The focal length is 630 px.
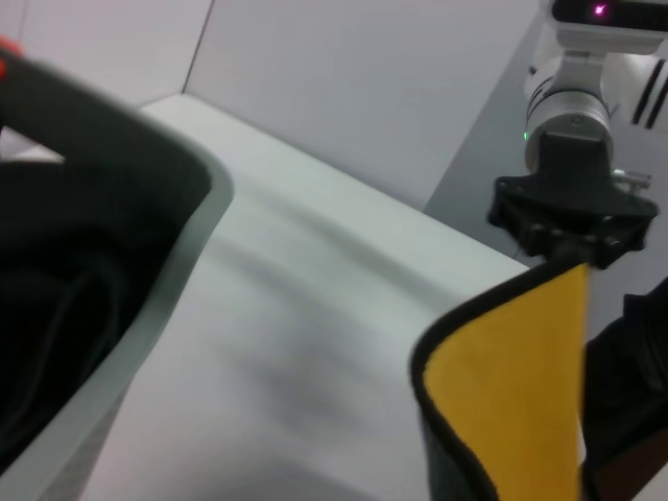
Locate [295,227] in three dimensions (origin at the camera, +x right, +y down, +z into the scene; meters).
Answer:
(-0.034, -0.029, 0.692)

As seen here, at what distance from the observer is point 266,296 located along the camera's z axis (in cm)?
54.9

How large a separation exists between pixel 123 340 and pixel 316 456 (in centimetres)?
24.6

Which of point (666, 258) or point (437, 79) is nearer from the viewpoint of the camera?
point (437, 79)

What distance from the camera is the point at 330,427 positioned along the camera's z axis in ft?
1.46

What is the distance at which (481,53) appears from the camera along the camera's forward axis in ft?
2.65

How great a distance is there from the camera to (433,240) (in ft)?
2.71

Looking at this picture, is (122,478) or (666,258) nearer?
(122,478)

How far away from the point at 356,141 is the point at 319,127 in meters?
0.06

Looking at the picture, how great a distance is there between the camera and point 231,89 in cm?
89.4

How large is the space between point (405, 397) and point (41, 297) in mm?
359

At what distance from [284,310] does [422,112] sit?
0.42m

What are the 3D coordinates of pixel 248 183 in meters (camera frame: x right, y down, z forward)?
(-0.090, -0.082, 0.735)

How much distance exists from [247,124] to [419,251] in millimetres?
317

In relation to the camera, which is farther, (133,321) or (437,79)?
(437,79)

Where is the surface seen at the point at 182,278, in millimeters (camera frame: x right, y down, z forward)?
(-50, 8, 221)

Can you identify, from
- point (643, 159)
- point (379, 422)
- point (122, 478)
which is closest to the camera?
point (122, 478)

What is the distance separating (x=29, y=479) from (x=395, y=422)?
0.35 m

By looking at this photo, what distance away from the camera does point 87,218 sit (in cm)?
22.2

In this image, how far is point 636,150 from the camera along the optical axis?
141.6 cm

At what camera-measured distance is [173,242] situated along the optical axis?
24.1 cm

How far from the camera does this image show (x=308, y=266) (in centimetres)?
62.9

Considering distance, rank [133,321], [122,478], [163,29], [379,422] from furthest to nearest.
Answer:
[163,29] → [379,422] → [122,478] → [133,321]
